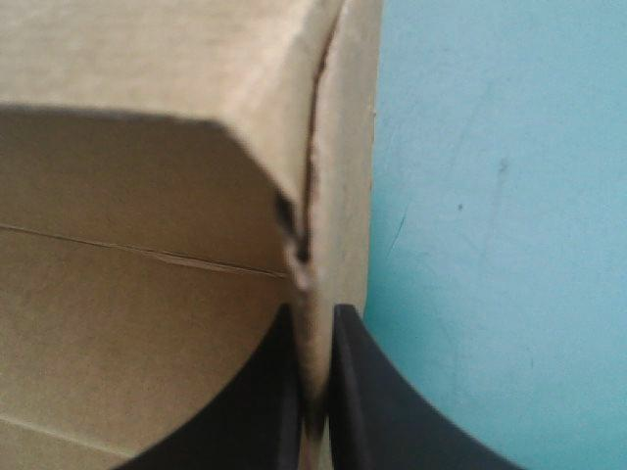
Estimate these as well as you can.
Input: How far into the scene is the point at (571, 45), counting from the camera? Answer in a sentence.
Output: The depth is 12.1 in.
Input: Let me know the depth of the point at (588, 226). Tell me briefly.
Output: About 11.6 in.
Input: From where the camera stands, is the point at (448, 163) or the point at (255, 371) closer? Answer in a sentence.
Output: The point at (255, 371) is closest.
